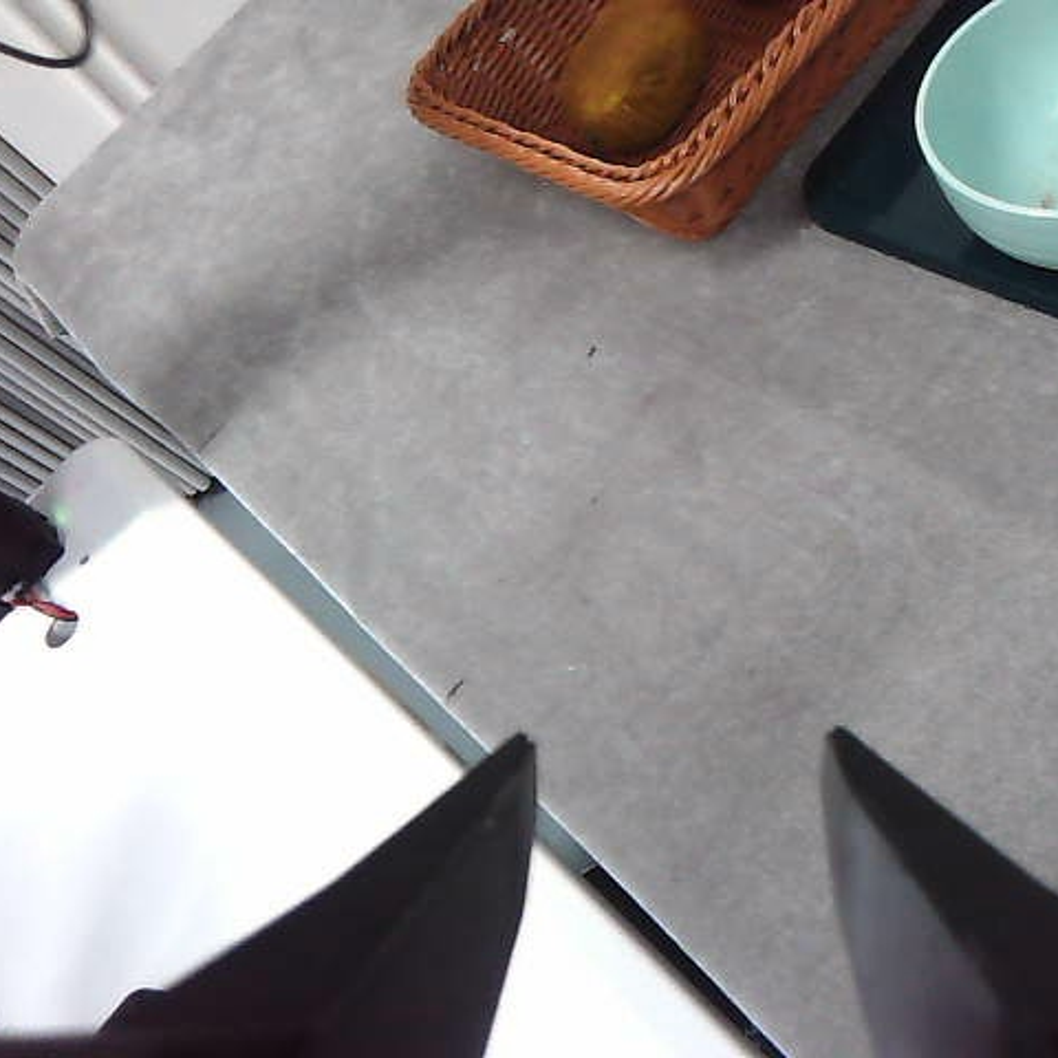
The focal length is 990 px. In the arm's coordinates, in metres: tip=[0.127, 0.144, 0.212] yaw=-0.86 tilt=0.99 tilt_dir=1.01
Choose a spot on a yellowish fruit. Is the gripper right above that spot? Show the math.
Yellowish fruit: pixel (631, 73)
Where the gripper would land: (952, 980)
Offset right in the image ≈ -0.079 m
Offset up in the image ≈ 0.358 m
Image right, in the arm's axes = (cos(yaw), sin(yaw)) = (cos(-0.86), sin(-0.86)) = (0.652, -0.758)
Image up, in the arm's axes = (-sin(yaw), cos(yaw)) = (0.758, 0.652)
Move = offset right × image right + offset up × image up = -0.079 × (0.652, -0.758) + 0.358 × (0.758, 0.652) = (0.220, 0.293) m
New position = tip + move = (0.127, 0.144) + (0.220, 0.293) = (0.347, 0.437) m
Length of the move = √(0.220² + 0.293²) = 0.366 m
Lined up (within 0.02 m)? 0.366 ≥ 0.02, so no
